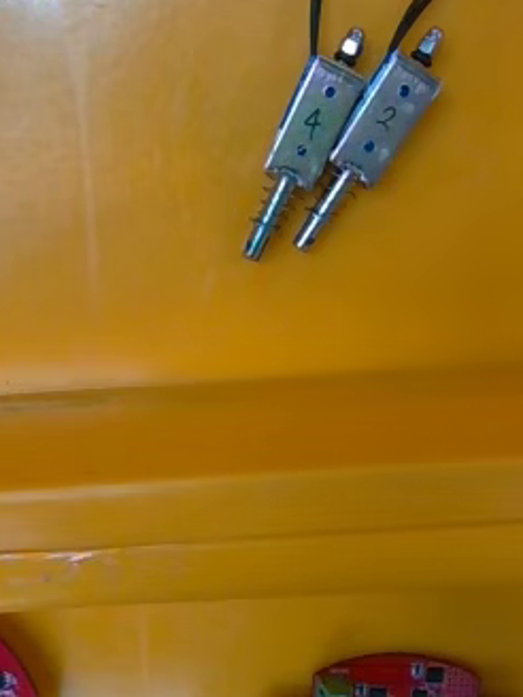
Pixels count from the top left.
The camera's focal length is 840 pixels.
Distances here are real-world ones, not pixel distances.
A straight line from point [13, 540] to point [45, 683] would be 10.2 centimeters long.
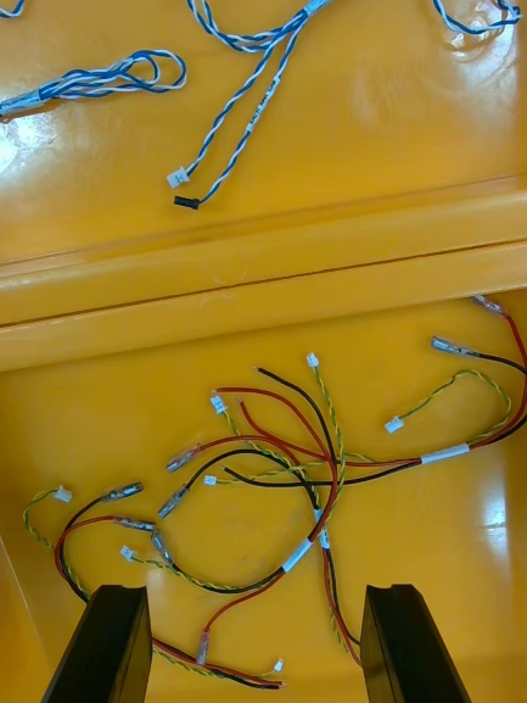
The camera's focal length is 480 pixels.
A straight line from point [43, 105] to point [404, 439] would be 22.1 centimeters long.
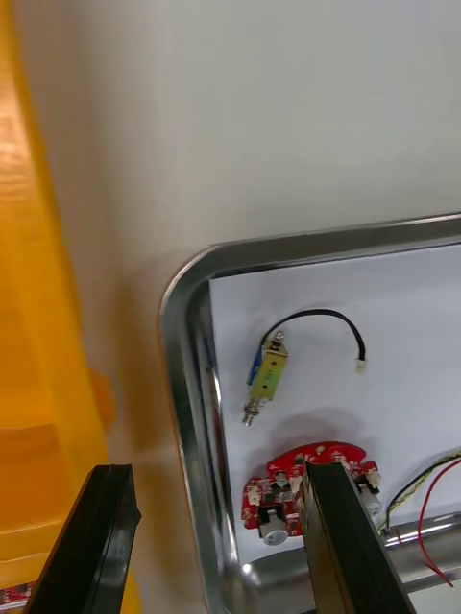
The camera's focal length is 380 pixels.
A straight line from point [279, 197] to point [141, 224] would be 7.3 centimeters long.
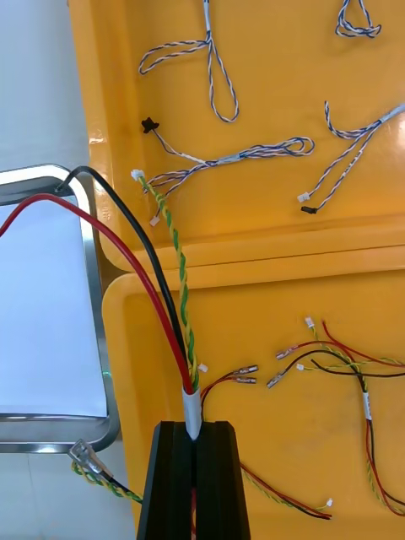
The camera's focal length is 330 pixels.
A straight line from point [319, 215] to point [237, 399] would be 17.7 centimeters long.
